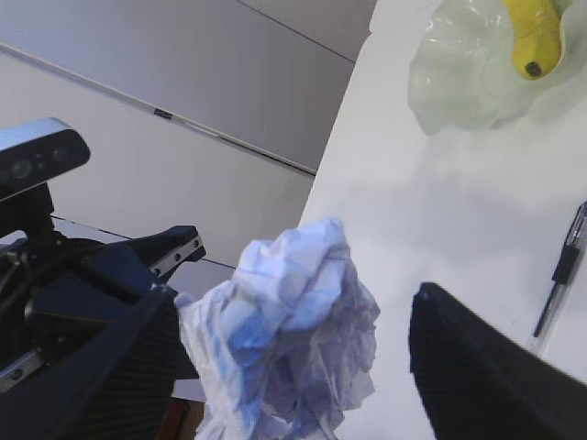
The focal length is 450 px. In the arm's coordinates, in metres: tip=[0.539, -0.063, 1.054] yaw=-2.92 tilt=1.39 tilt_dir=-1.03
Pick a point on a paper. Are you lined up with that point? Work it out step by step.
Paper: at (293, 321)
Spot straight below the gripper: (291, 298)
Gap right in the image ≈ 0.001 m
Gap up in the image ≈ -0.006 m
Image right, in the arm's axes = (cos(yaw), sin(yaw)) = (cos(-2.92), sin(-2.92)) = (-0.976, -0.220)
Image up, in the arm's axes = (-sin(yaw), cos(yaw)) = (0.220, -0.976)
Move = gap right × image right + gap up × image up = 0.001 × (-0.976, -0.220) + (-0.006) × (0.220, -0.976) = (-0.002, 0.006) m
Target = tip + move = (0.539, -0.063) + (-0.002, 0.006) = (0.537, -0.057) m
Length of the move = √((-0.002)² + 0.006²) = 0.006 m
Lined up (within 0.02 m)? 0.006 < 0.02, so yes
